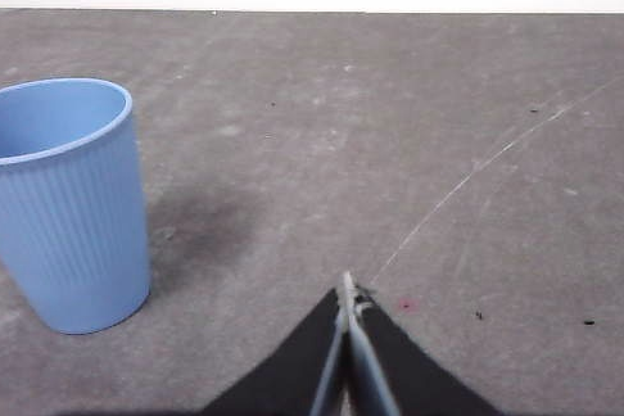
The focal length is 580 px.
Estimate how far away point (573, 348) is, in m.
0.270
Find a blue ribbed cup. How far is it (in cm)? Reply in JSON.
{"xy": [39, 154], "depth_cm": 22.8}
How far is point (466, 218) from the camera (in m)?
0.360
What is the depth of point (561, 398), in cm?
24.8
